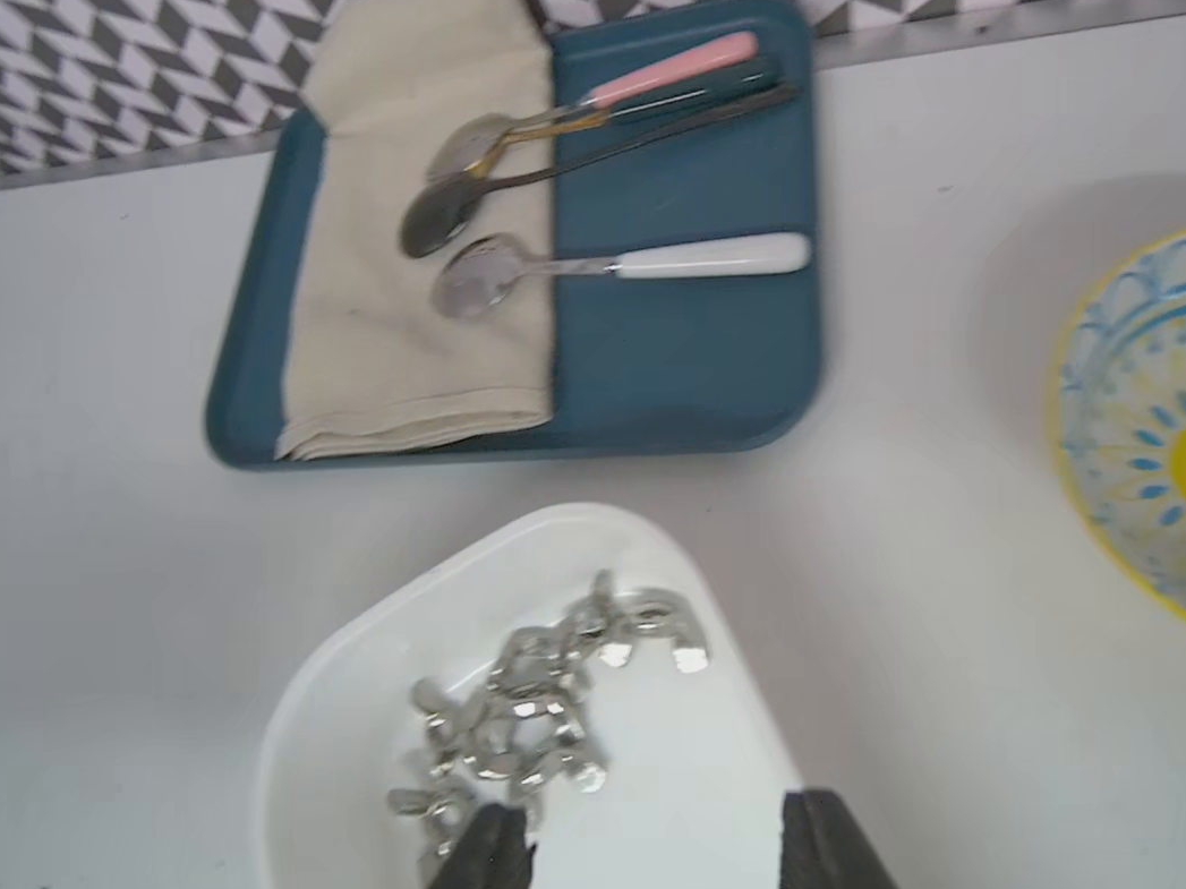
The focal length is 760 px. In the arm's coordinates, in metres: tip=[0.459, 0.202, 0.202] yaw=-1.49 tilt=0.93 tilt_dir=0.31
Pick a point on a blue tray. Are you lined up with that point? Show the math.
Blue tray: at (690, 365)
Going straight down, the gripper lands at: (753, 778)
Error right in the picture ≈ -0.013 m
Error up in the picture ≈ 0.145 m
Picture right, in the arm's axes = (cos(yaw), sin(yaw)) = (cos(-1.49), sin(-1.49)) = (0.081, -0.997)
Picture up, in the arm's axes = (-sin(yaw), cos(yaw)) = (0.997, 0.081)
Move = error right × picture right + error up × picture up = -0.013 × (0.081, -0.997) + 0.145 × (0.997, 0.081) = (0.144, 0.025) m
Target = tip + move = (0.459, 0.202) + (0.144, 0.025) = (0.603, 0.227) m
Length of the move = √(0.144² + 0.025²) = 0.146 m
Lined up (within 0.02 m)? 0.146 ≥ 0.02, so no
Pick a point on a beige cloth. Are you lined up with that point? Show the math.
Beige cloth: at (433, 53)
Going straight down, the gripper lands at: (753, 778)
Error right in the picture ≈ -0.131 m
Error up in the picture ≈ 0.310 m
Picture right, in the arm's axes = (cos(yaw), sin(yaw)) = (cos(-1.49), sin(-1.49)) = (0.081, -0.997)
Picture up, in the arm's axes = (-sin(yaw), cos(yaw)) = (0.997, 0.081)
Move = error right × picture right + error up × picture up = -0.131 × (0.081, -0.997) + 0.310 × (0.997, 0.081) = (0.298, 0.156) m
Target = tip + move = (0.459, 0.202) + (0.298, 0.156) = (0.757, 0.358) m
Length of the move = √(0.298² + 0.156²) = 0.336 m
Lined up (within 0.02 m)? 0.336 ≥ 0.02, so no
